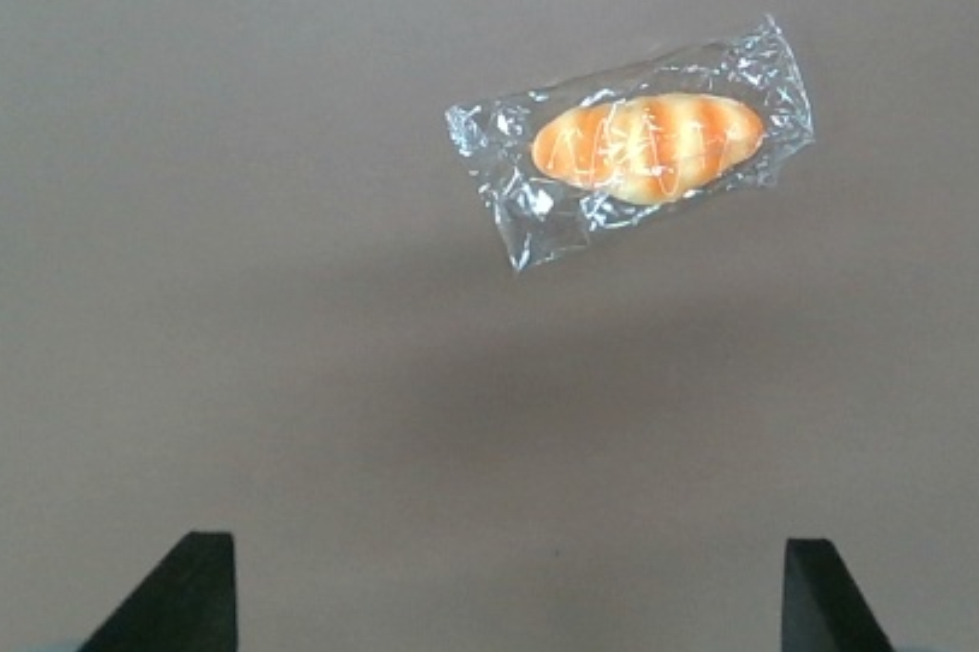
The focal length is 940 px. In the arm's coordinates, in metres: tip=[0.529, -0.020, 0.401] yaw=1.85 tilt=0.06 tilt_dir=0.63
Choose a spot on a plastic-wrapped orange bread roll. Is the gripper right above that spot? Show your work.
Plastic-wrapped orange bread roll: at (648, 150)
Where the gripper would land: (532, 140)
Error right in the picture ≈ 0.067 m
Error up in the picture ≈ -0.003 m
Picture right, in the arm's axes = (cos(yaw), sin(yaw)) = (cos(1.85), sin(1.85)) = (-0.276, 0.961)
Picture up, in the arm's axes = (-sin(yaw), cos(yaw)) = (-0.961, -0.276)
Move = error right · picture right + error up · picture up = 0.067 · (-0.276, 0.961) + (-0.003) · (-0.961, -0.276) = (-0.016, 0.065) m
Goal = tip + move = (0.529, -0.020) + (-0.016, 0.065) = (0.513, 0.045) m
Distance to move = √((-0.016)² + 0.065²) = 0.067 m
Lined up (within 0.02 m)? 0.067 ≥ 0.02, so no
